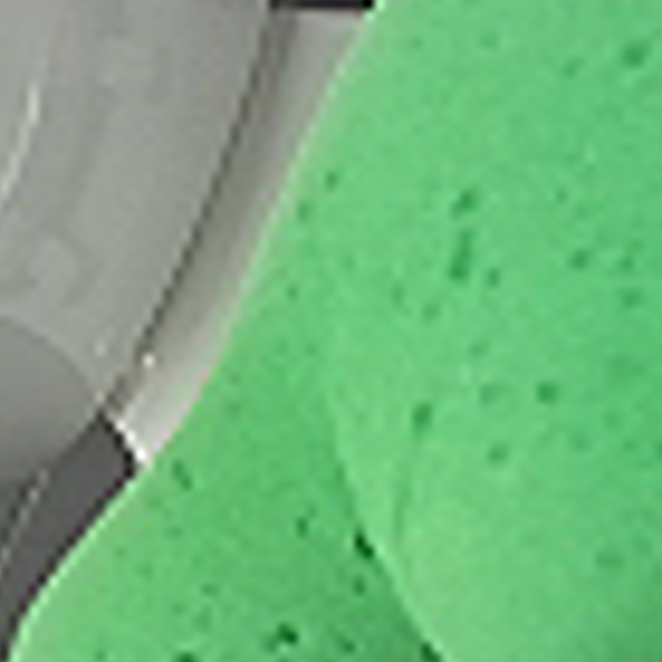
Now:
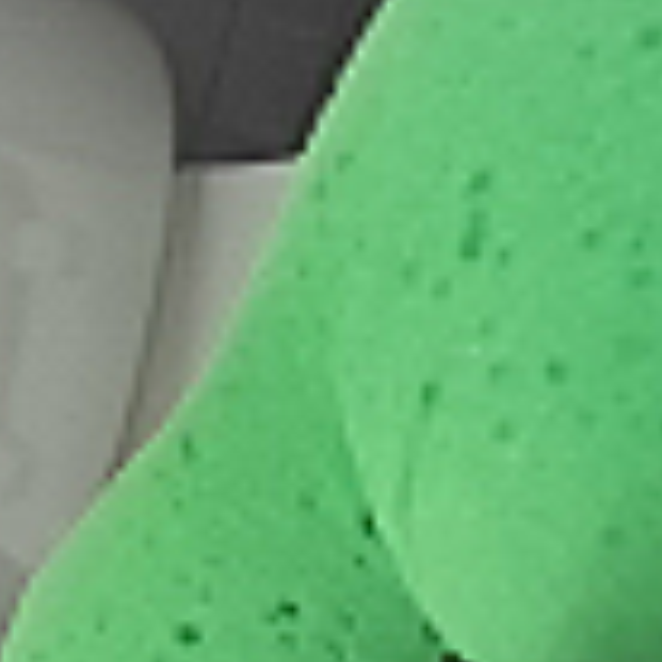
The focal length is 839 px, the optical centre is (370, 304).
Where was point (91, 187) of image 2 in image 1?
[183, 12]
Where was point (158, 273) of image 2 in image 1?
[235, 111]
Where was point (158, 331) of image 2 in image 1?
[226, 169]
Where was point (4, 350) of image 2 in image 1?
[80, 161]
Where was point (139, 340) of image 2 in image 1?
[207, 175]
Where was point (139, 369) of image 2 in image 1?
[202, 203]
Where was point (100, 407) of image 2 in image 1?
[161, 233]
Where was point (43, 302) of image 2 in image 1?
[122, 120]
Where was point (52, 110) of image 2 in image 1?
out of view
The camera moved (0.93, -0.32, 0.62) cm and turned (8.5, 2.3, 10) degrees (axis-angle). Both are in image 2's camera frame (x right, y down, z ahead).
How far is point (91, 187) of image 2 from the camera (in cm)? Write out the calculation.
In image 1: (183, 12)
Lens distortion: small
Without the rotation = (183, 12) rotated by (-8.5, -2.3, -10) degrees = (119, 181)
Shift in x = 119 − 91 = 28 px
Pixels from centre = 119 − 370 = -251 px
Depth = (focal length × move right − pixels from centre × move ahead) / shift = (839 × 0.93 − (-251) × 0.62) / 28 = (780.27 − (-155.62)) / 28 = 935.89 / 28 = 33.4 cm
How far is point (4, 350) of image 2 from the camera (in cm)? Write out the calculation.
In image 1: (80, 161)
Lens distortion: small
Without the rotation = (80, 161) rotated by (-8.5, -2.3, -10) degrees = (35, 341)
Shift in x = 35 − 4 = 31 px
Pixels from centre = 35 − 370 = -335 px
Depth = (focal length × move right − pixels from centre × move ahead) / shift = (839 × 0.93 − (-335) × 0.62) / 31 = (780.27 − (-207.7)) / 31 = 987.97 / 31 = 31.9 cm
